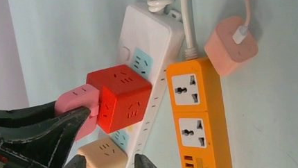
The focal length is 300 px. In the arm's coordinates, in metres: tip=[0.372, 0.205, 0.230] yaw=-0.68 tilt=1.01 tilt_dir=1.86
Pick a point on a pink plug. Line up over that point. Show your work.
Pink plug: at (79, 101)
Going straight down, the gripper lands at: (297, 90)
Offset right in the image ≈ -0.166 m
Offset up in the image ≈ -0.027 m
Image right, in the arm's axes = (cos(yaw), sin(yaw)) = (cos(-0.68), sin(-0.68)) = (0.778, -0.629)
Image up, in the arm's axes = (-sin(yaw), cos(yaw)) = (0.629, 0.778)
Move = offset right · image right + offset up · image up = -0.166 · (0.778, -0.629) + (-0.027) · (0.629, 0.778) = (-0.146, 0.083) m
New position = tip + move = (0.372, 0.205) + (-0.146, 0.083) = (0.226, 0.288) m
Distance to move = √((-0.146)² + 0.083²) = 0.168 m
Lined up before moving (within 0.02 m)? 0.168 ≥ 0.02, so no
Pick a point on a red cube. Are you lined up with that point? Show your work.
Red cube: at (119, 98)
Going straight down, the gripper lands at: (297, 90)
Offset right in the image ≈ -0.149 m
Offset up in the image ≈ -0.027 m
Image right, in the arm's axes = (cos(yaw), sin(yaw)) = (cos(-0.68), sin(-0.68)) = (0.778, -0.629)
Image up, in the arm's axes = (-sin(yaw), cos(yaw)) = (0.629, 0.778)
Move = offset right · image right + offset up · image up = -0.149 · (0.778, -0.629) + (-0.027) · (0.629, 0.778) = (-0.133, 0.073) m
New position = tip + move = (0.372, 0.205) + (-0.133, 0.073) = (0.239, 0.278) m
Distance to move = √((-0.133)² + 0.073²) = 0.152 m
Lined up (within 0.02 m)? 0.152 ≥ 0.02, so no
